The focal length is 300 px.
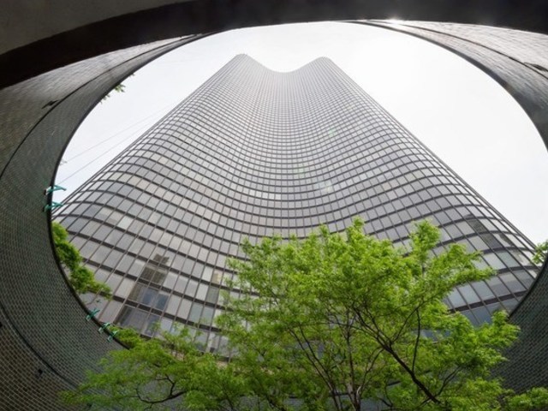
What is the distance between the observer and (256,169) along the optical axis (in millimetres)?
51750

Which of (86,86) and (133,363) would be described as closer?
(86,86)

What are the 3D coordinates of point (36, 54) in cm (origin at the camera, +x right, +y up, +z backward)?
(-172, 109, -220)

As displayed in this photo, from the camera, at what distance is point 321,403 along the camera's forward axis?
32.4 ft

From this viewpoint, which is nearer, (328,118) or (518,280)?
(518,280)

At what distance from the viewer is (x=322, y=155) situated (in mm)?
54562

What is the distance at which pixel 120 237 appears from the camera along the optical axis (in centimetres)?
2862

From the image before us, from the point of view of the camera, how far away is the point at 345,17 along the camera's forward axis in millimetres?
2740

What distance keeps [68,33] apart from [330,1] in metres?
2.00

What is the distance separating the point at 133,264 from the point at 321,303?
75.0 feet

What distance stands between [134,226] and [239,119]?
40.8 meters

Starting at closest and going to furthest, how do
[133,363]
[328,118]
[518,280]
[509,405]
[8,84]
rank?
[8,84]
[509,405]
[133,363]
[518,280]
[328,118]

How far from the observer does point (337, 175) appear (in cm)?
4791

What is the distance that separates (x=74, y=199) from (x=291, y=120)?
54840mm

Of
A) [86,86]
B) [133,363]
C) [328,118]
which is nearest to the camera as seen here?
[86,86]

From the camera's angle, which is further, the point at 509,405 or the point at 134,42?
the point at 509,405

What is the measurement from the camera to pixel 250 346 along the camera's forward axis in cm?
1082

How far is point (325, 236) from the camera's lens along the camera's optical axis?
1110 cm

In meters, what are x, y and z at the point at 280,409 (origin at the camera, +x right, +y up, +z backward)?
(0.20, -6.33, -9.43)

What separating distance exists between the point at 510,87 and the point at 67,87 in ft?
27.8

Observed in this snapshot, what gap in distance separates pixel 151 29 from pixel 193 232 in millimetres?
33540

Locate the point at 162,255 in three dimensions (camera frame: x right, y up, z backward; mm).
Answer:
(-10978, -4921, -29875)

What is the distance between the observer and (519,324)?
41.4ft
